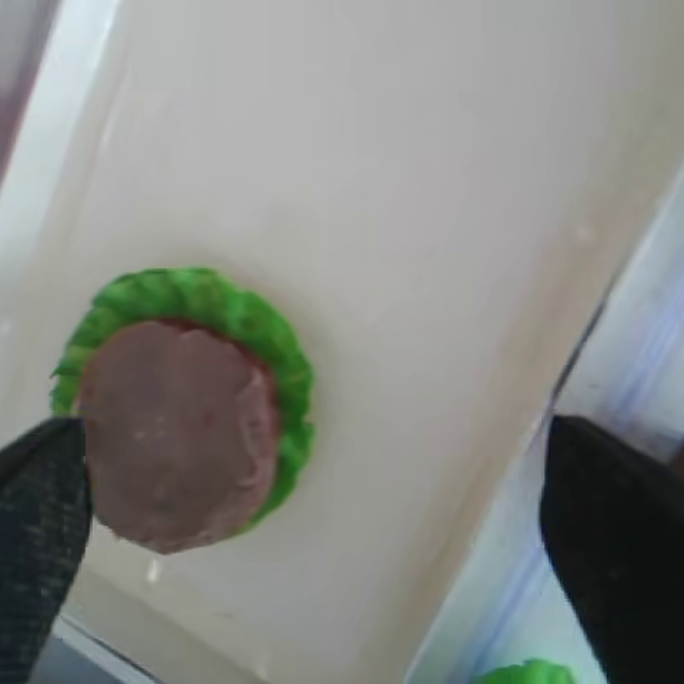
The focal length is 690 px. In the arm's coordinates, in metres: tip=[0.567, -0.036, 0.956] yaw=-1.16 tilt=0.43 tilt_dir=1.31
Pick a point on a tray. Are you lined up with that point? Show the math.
Tray: pixel (428, 285)
Going straight down, the gripper lands at: (453, 339)
Gap right in the image ≈ -0.011 m
Gap up in the image ≈ 0.021 m
Image right, in the arm's axes = (cos(yaw), sin(yaw)) = (cos(-1.16), sin(-1.16)) = (0.399, -0.917)
Image up, in the arm's axes = (-sin(yaw), cos(yaw)) = (0.917, 0.399)
Move = gap right × image right + gap up × image up = -0.011 × (0.399, -0.917) + 0.021 × (0.917, 0.399) = (0.015, 0.018) m
Target = tip + move = (0.567, -0.036) + (0.015, 0.018) = (0.582, -0.018) m
Distance to move = √(0.015² + 0.018²) = 0.023 m
Lined up (within 0.02 m)? 0.023 ≥ 0.02, so no
